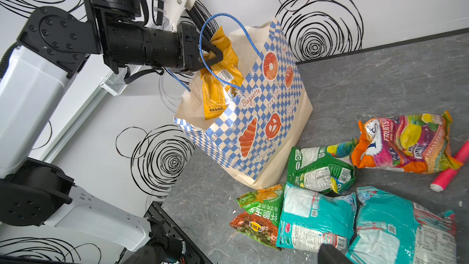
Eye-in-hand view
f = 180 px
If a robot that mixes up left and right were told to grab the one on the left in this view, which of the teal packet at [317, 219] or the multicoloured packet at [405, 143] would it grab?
the multicoloured packet

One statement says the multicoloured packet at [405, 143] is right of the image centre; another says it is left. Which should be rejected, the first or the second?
the second

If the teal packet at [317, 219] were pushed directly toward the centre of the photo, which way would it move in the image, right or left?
left

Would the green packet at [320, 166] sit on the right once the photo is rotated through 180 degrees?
no

